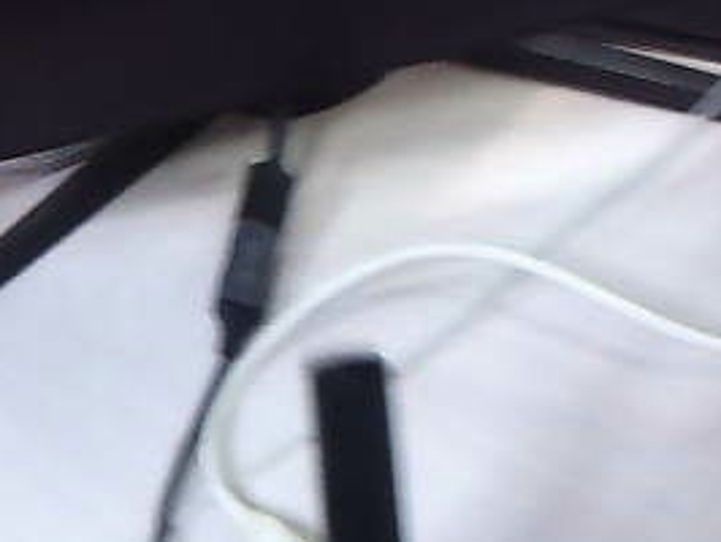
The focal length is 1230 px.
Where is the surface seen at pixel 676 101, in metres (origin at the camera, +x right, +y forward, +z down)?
(0.119, 0.468, -0.064)

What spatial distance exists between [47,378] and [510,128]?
8.22 inches

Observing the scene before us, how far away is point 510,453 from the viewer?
0.372m

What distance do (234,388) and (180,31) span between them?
0.442 feet

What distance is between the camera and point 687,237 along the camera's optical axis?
1.359 ft

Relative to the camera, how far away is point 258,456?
1.356ft

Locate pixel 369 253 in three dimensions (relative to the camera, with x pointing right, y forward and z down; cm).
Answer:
(0.4, 47.4, -0.7)

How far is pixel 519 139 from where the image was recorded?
494 mm

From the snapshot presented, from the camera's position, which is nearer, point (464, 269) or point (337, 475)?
point (337, 475)

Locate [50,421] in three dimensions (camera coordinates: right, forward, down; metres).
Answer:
(-0.117, 0.472, 0.057)

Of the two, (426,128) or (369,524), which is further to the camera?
(426,128)

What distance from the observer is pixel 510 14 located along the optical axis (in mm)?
444

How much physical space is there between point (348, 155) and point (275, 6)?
89 mm

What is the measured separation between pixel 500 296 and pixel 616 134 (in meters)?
0.090

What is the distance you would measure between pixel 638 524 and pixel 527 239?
0.138 metres

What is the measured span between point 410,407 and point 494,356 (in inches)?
1.29

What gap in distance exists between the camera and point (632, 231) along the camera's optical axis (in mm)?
427

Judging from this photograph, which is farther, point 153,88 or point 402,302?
point 153,88

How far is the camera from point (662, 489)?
34.0 centimetres

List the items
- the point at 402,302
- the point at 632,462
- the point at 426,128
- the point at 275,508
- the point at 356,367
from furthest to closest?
the point at 426,128 > the point at 402,302 > the point at 275,508 > the point at 632,462 > the point at 356,367

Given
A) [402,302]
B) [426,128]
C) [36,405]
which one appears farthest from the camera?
[426,128]

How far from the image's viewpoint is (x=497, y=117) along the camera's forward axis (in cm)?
51.0

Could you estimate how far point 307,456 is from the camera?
405 millimetres
